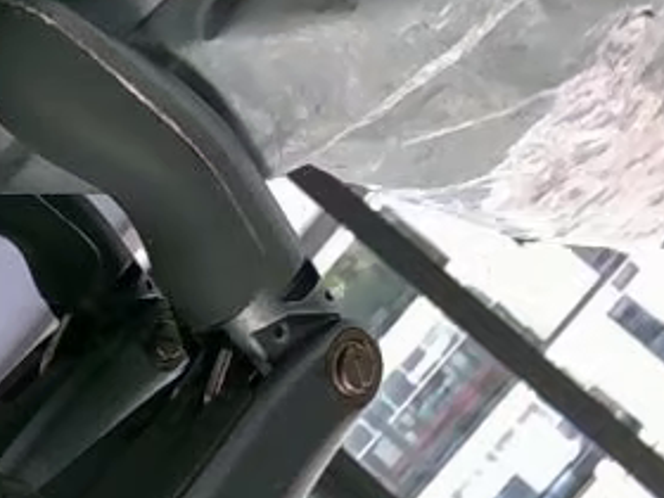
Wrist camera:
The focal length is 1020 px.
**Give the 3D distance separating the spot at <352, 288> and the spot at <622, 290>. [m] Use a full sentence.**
The distance of the spot at <352, 288> from the spot at <622, 290> is about 0.778 meters.

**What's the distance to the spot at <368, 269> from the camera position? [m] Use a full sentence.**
Along the camera's viewing axis, the spot at <368, 269> is 3.058 meters out.

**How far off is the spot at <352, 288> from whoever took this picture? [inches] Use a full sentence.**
The camera sees the spot at <352, 288> at a depth of 120.5 inches.

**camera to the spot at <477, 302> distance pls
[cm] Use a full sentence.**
The distance from the camera to the spot at <477, 302> is 294.9 centimeters.

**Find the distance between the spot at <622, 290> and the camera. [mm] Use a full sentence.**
The depth of the spot at <622, 290> is 2865 millimeters.

